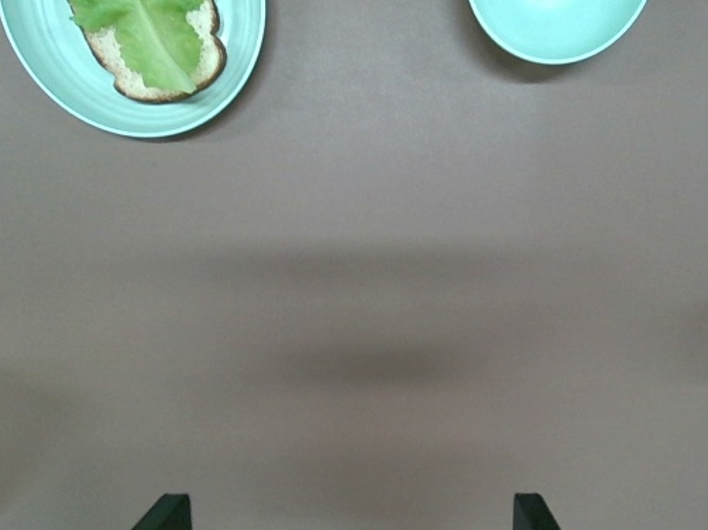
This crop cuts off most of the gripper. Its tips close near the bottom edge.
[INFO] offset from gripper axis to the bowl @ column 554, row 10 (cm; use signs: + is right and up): [+13.7, +26.0]
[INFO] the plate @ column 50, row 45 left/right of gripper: left
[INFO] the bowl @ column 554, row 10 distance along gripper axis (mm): 274
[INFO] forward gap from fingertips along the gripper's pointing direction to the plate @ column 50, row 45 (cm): 27.8
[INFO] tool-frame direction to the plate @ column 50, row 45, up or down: up
